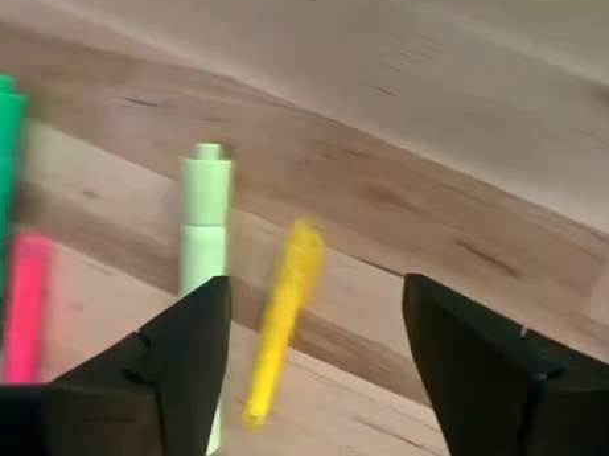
For this frame, decide whether the end effector is aligned with the yellow marker located at (304, 245) to within 0.02 metres. yep
How close are the fingertips to the pale green marker located at (208, 169), distance-wise (metres)? Digits only. 0.066
If the hand keeps moving straight where it points, how far until the fingertips are level with the yellow marker located at (304, 245) (metres)? Digits only. 0.050
